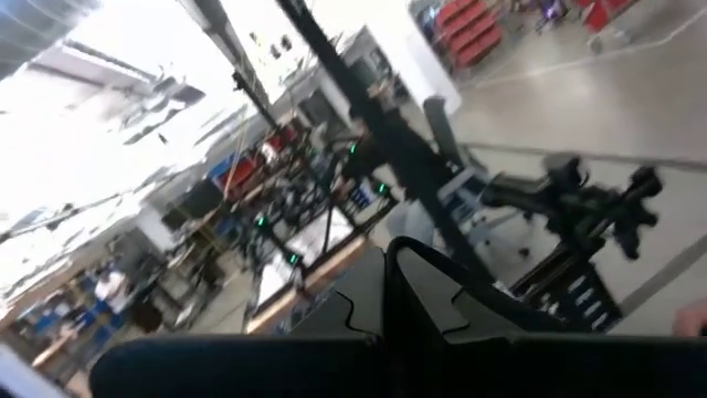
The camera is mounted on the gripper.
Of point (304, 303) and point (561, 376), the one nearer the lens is point (561, 376).
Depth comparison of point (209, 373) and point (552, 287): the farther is point (552, 287).
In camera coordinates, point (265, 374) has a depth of 4 cm.
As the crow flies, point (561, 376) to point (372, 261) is 6 cm.
